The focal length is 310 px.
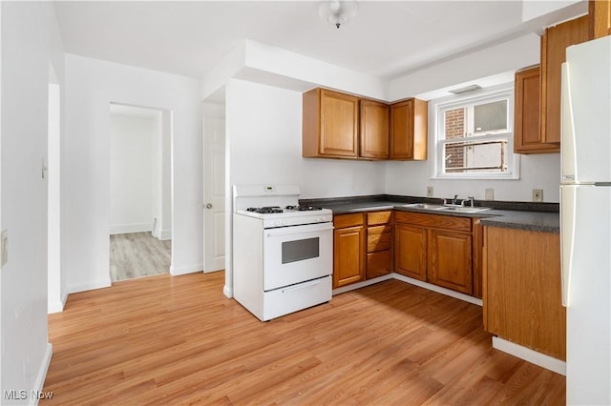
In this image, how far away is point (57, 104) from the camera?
281cm

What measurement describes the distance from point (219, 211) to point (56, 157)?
183 centimetres

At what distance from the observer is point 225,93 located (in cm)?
339

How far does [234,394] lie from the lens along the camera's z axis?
1756 millimetres

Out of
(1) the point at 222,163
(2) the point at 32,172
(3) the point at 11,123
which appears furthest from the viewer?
(1) the point at 222,163

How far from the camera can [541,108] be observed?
2.29 metres

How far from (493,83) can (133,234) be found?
22.5ft

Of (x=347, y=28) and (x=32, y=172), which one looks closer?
(x=32, y=172)

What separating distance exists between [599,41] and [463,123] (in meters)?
2.59

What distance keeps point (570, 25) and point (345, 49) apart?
1.75 metres

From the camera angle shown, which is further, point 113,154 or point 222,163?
point 113,154

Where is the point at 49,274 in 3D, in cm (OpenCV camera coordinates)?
(-231, 65, 280)

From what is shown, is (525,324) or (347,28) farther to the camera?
(347,28)

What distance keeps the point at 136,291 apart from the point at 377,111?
356 cm

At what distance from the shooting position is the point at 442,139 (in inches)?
155

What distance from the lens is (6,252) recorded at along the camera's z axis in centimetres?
121

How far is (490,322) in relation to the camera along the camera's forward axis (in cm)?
223

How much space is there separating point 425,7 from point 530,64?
1.19 metres

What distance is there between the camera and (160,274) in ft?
13.3

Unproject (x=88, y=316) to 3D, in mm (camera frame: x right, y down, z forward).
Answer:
(-1909, 1003, 2732)

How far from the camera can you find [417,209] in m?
3.35

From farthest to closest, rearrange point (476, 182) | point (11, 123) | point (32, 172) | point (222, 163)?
point (222, 163)
point (476, 182)
point (32, 172)
point (11, 123)

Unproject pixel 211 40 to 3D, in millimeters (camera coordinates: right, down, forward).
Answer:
(-880, -1523, 2908)
